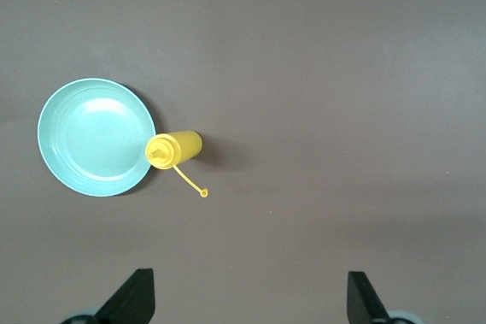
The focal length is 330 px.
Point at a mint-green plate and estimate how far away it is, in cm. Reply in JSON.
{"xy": [96, 126], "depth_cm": 56.4}
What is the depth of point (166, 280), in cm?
60.9
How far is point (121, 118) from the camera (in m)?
0.561
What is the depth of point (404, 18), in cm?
54.7
